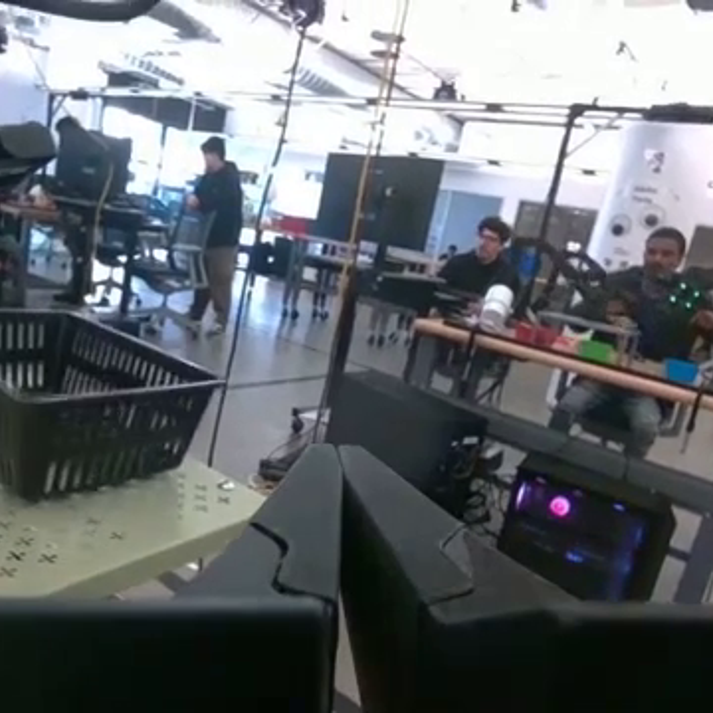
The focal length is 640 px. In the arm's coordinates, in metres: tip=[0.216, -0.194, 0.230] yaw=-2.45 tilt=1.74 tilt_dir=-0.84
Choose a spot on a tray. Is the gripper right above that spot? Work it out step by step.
Tray: pixel (54, 405)
Spot straight below the gripper: below the image
Error right in the image ≈ -0.093 m
Error up in the image ≈ 0.135 m
Image right, in the arm's axes = (cos(yaw), sin(yaw)) = (cos(-2.45), sin(-2.45)) = (-0.770, -0.638)
Image up, in the arm's axes = (-sin(yaw), cos(yaw)) = (0.638, -0.770)
Move = error right · image right + error up · image up = -0.093 · (-0.770, -0.638) + 0.135 · (0.638, -0.770) = (0.158, -0.045) m
Goal = tip + move = (0.216, -0.194) + (0.158, -0.045) = (0.374, -0.239) m
Distance to move = √(0.158² + (-0.045)²) = 0.164 m
Lined up (within 0.02 m)? 0.164 ≥ 0.02, so no
